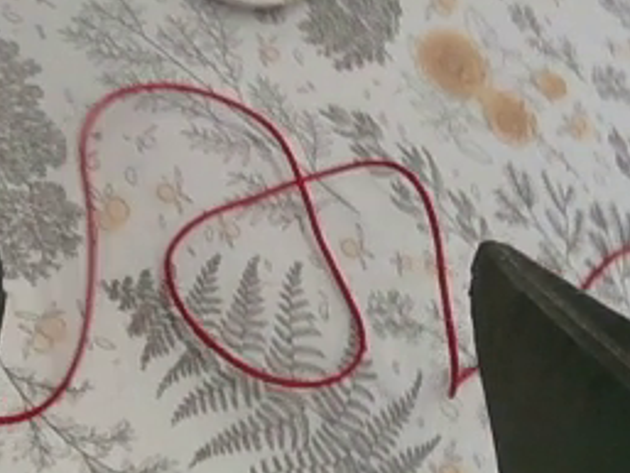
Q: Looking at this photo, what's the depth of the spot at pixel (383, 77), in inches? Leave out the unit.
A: 19.5
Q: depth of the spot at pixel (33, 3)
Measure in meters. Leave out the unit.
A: 0.446
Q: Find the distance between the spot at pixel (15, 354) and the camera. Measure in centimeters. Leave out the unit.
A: 38.4
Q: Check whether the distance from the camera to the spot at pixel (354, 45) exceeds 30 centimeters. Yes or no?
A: Yes.
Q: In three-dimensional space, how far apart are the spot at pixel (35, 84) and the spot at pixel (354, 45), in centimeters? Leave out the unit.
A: 16.6
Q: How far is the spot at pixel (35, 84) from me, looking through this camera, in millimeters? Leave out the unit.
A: 431
